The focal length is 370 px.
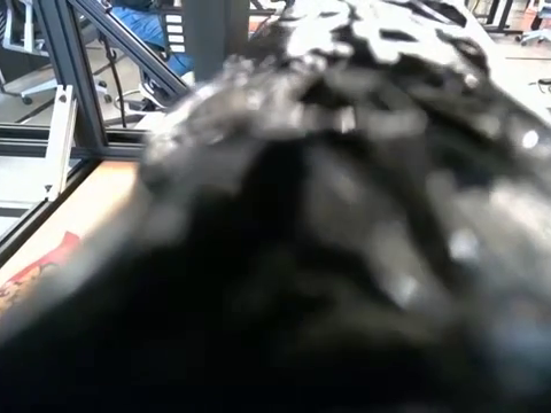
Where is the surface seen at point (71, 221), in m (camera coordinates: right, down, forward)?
(-0.231, 0.018, 0.420)

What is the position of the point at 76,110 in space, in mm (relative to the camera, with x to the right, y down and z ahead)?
(-267, -128, 496)

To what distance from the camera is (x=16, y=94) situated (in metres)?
2.919

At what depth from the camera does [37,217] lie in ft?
1.371

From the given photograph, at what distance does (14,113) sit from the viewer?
2629 mm

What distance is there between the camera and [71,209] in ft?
1.447

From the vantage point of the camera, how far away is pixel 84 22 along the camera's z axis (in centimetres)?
45.1

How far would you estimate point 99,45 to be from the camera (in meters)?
0.481

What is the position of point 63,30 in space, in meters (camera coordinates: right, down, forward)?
(-0.256, -0.213, 0.446)

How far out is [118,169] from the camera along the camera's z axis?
0.522 meters

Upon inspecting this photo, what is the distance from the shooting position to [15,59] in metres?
2.865

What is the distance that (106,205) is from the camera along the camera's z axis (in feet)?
1.476
